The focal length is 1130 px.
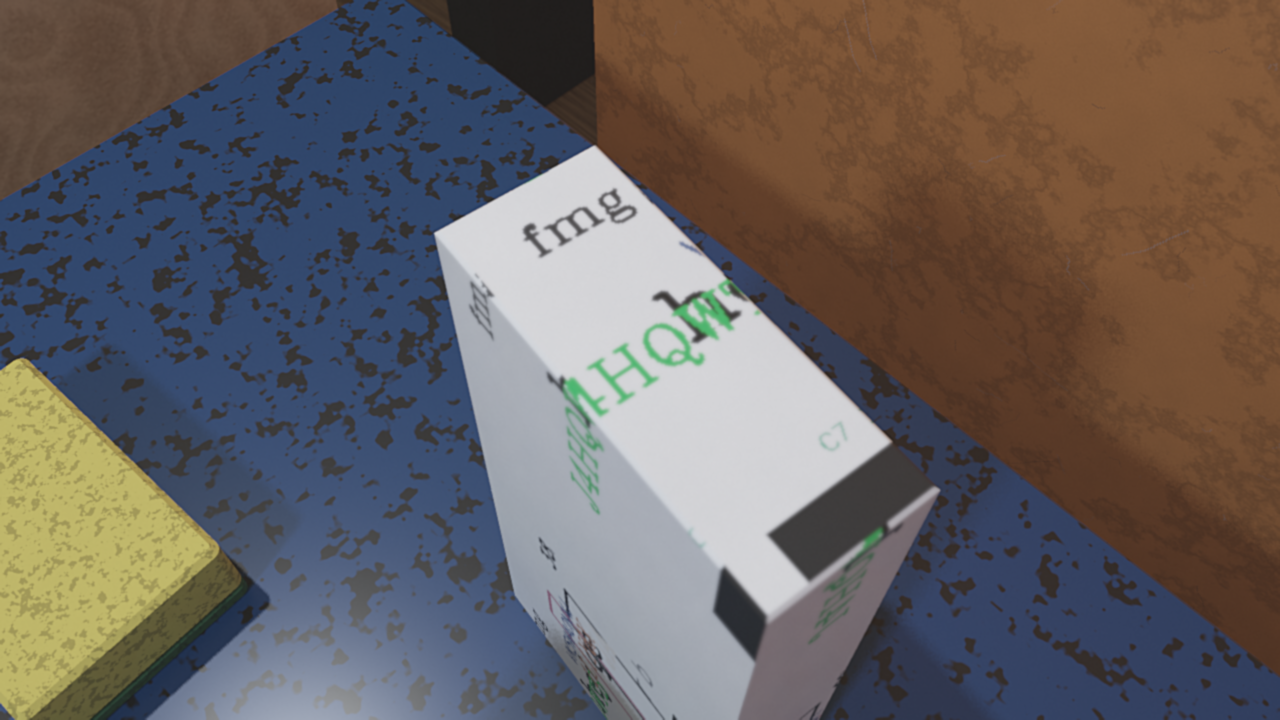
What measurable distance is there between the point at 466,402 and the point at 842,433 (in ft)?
0.776

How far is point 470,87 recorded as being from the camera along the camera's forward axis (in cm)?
48.8

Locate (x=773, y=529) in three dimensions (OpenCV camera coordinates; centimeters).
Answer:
(2.1, 2.7, 17.6)

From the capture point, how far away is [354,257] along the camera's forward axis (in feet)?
1.434

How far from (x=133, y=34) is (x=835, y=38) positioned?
333mm

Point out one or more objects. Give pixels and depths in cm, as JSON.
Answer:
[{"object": "box", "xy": [667, 459], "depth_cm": 18.3}]

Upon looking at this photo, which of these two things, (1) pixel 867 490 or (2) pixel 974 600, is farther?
(2) pixel 974 600

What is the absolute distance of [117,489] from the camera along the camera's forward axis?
34.5 cm

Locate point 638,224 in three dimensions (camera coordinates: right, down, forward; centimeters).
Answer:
(0.0, -2.5, 21.0)

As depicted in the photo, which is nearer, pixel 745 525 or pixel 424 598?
pixel 745 525

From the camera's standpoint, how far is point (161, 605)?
328 mm

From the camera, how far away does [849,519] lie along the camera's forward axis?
177 mm

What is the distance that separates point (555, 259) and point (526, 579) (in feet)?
0.490

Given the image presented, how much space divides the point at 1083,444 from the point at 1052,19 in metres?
0.237

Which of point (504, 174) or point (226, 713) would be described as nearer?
point (226, 713)

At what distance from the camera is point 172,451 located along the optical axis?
390 millimetres

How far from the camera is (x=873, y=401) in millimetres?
404

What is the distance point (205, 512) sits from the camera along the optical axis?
37.8 cm
